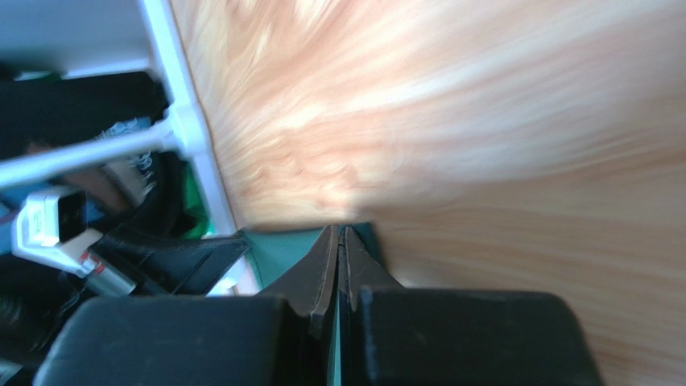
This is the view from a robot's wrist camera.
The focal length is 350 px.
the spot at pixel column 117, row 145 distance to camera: 34.2 cm
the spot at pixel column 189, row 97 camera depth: 36.0 cm
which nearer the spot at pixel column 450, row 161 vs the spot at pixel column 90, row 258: the spot at pixel column 450, row 161
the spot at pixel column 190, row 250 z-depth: 32.2 cm
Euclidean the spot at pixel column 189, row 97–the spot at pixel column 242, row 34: 18.7 cm
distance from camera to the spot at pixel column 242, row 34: 20.2 cm
